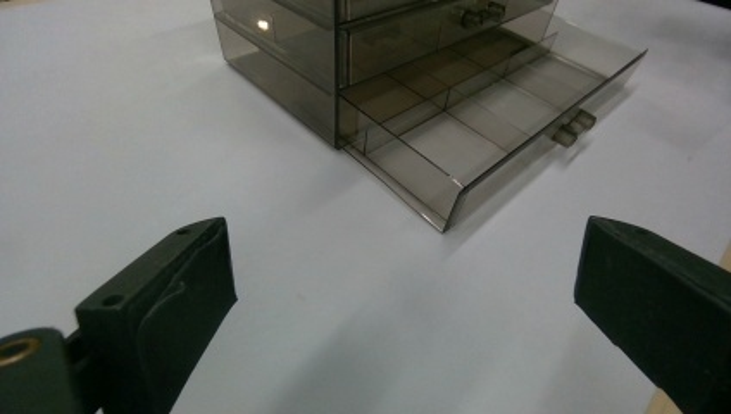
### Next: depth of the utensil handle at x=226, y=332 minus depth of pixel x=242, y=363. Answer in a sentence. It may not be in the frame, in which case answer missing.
missing

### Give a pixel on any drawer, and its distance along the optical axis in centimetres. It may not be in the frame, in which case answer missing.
x=483, y=130, 25.2 cm

